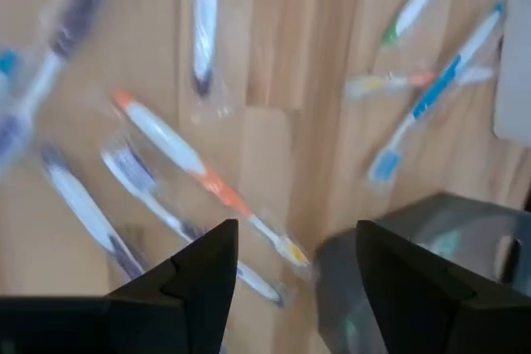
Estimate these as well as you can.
**Question:** If the orange-tipped toothbrush at pixel <172, 146> were pushed sideways toward the image's nearest edge, would it go left or right?
A: right
B: left
**Answer:** B

**Question:** To make space for a caption beside the orange-tipped toothbrush at pixel <172, 146>, away from the blue-bristled toothbrush at pixel <382, 171>, should the image be padded on the right or left edge?
A: right
B: left
**Answer:** B

